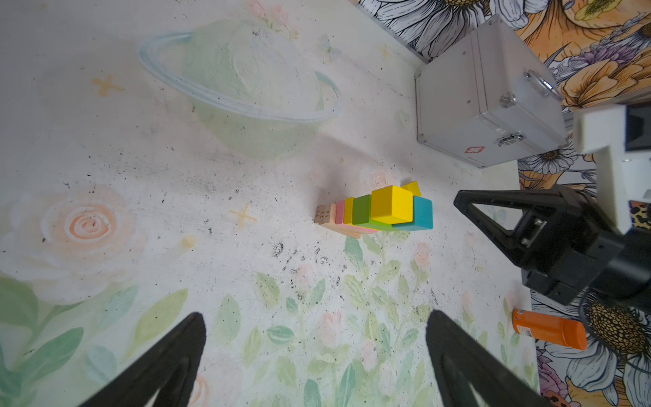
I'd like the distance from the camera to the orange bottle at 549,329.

About 492 millimetres.

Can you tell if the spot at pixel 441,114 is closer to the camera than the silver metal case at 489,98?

No

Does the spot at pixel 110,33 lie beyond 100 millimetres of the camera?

Yes

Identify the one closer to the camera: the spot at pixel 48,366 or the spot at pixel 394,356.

The spot at pixel 48,366 is closer to the camera.

